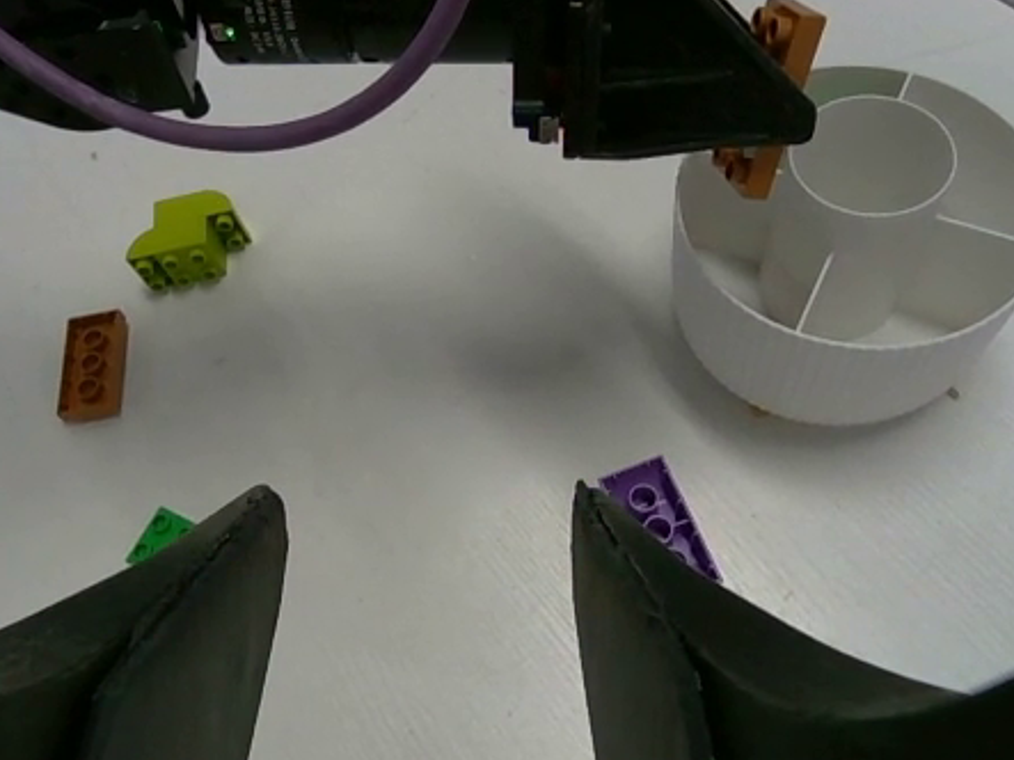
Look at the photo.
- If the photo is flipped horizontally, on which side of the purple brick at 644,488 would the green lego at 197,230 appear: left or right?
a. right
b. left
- a.
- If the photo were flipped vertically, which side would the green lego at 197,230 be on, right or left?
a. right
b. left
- b.
